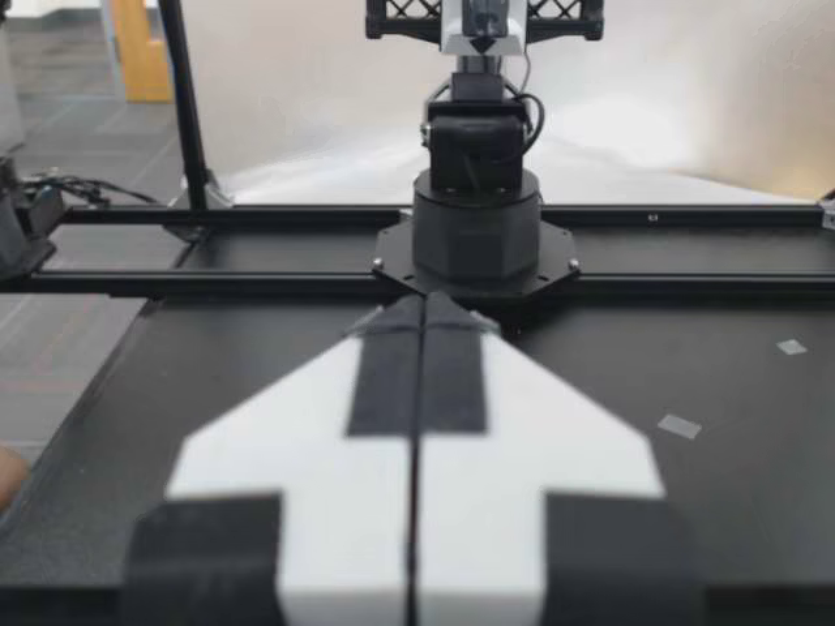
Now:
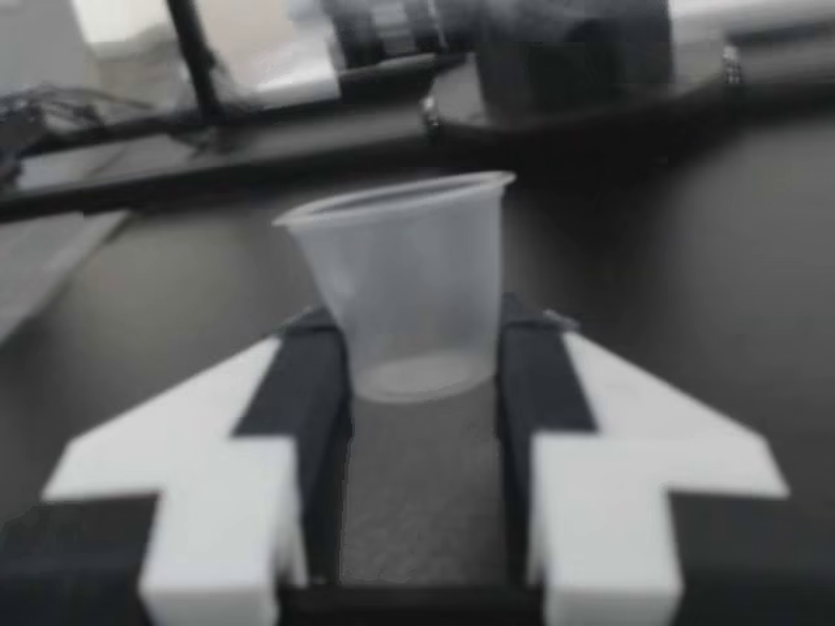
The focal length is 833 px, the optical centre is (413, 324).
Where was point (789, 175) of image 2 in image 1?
[594, 355]
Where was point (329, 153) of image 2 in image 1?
[303, 281]
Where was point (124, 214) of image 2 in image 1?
[145, 302]
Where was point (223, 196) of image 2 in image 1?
[223, 300]
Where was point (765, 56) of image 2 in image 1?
[598, 250]
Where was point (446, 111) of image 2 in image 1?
[389, 269]
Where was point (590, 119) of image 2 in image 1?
[483, 298]
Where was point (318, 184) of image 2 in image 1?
[294, 303]
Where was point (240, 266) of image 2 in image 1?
[250, 368]
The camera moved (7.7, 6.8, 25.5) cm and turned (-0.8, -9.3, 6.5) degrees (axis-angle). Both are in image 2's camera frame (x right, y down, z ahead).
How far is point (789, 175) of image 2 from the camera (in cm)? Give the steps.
Match in image 1: (594, 355)
Lens distortion: small
With the camera's turn undone = (594, 355) rotated by (0.8, 9.3, -6.5) degrees = (744, 315)
Disparity in y = 315 - 175 = 140 px
Pixels from centre = 315 - 324 = -9 px
Depth = (focal length * move down - pixels from centre * move ahead) / disparity = (833 * 6.8 - (-9) * 25.5) / 140 = (5664.4 - (-229.5)) / 140 = 5893.9 / 140 = 42.1 cm
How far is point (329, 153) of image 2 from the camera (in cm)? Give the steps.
Match in image 1: (303, 281)
Lens distortion: small
With the camera's turn undone = (303, 281) rotated by (0.8, 9.3, -6.5) degrees = (434, 275)
Disparity in y = 275 - 153 = 122 px
Pixels from centre = 275 - 324 = -49 px
Depth = (focal length * move down - pixels from centre * move ahead) / disparity = (833 * 6.8 - (-49) * 25.5) / 122 = (5664.4 - (-1249.5)) / 122 = 6913.9 / 122 = 56.7 cm
